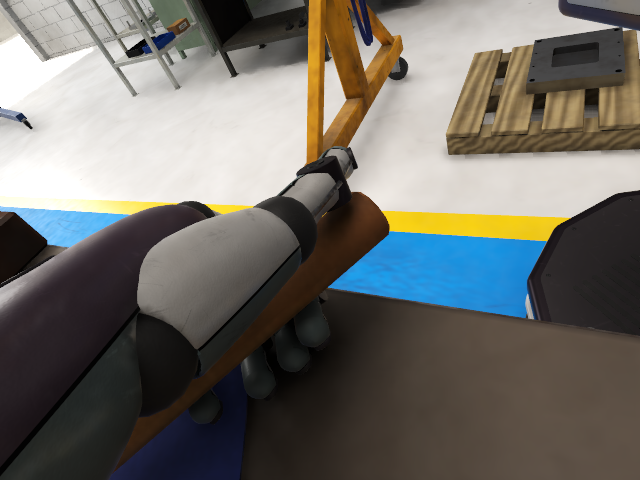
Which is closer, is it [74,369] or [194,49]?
[74,369]

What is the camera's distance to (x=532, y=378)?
0.148 metres

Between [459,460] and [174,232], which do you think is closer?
[174,232]

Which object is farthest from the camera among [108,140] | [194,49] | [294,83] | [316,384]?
[194,49]

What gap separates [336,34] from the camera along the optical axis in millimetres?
1542

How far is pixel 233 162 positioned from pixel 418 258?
4.099 ft

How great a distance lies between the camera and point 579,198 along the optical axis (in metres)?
1.237

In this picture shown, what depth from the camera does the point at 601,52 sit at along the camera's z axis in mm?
1466

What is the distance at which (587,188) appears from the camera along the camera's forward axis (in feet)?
4.110

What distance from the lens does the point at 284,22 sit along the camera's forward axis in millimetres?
2846

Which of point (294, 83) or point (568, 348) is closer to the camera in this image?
point (568, 348)

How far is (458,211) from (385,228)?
1.286 m

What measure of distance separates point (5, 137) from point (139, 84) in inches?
64.32

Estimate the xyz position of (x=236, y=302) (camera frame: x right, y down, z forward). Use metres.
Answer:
(-0.019, 0.014, 0.090)

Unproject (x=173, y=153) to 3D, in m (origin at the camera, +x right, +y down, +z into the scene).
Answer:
(-0.904, -0.534, 2.485)

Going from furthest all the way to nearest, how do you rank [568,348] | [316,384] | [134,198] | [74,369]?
[134,198] > [316,384] > [568,348] > [74,369]

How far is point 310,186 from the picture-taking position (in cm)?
13.7

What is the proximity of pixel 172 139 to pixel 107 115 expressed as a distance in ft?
4.282

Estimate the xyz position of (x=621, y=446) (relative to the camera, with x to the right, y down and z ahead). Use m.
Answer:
(0.094, 0.064, 0.126)

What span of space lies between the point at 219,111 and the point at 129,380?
2.855 meters

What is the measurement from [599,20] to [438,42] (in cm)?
209.1

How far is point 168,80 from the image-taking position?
11.873 feet

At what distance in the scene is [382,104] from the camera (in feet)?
6.685
